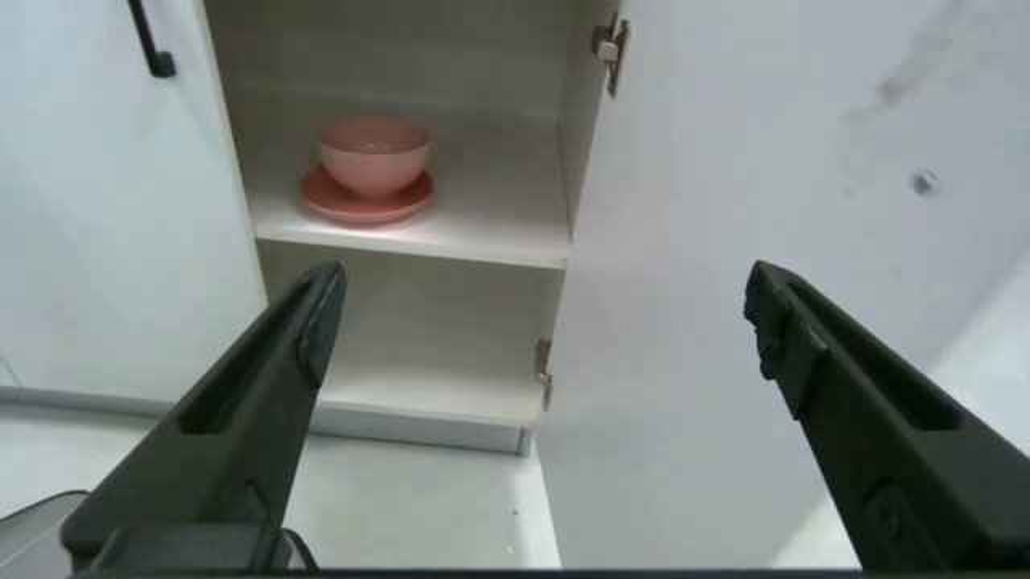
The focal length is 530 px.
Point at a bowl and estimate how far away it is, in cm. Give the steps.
Location: (380, 171)
Opposite edges: (321, 158), (427, 158)
Size in the image = 427 - 321 = 106 px
Physical size ~ 12.7 cm
Depth = focal length * physical size / size in the image = 530 * 12.7 / 106 = 63.5 cm
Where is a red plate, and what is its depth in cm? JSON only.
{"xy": [333, 201], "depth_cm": 63.9}
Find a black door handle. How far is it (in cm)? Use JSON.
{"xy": [158, 58], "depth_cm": 45.4}
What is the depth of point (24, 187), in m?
0.554
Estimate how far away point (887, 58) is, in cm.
20.3
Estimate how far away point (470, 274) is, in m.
0.981
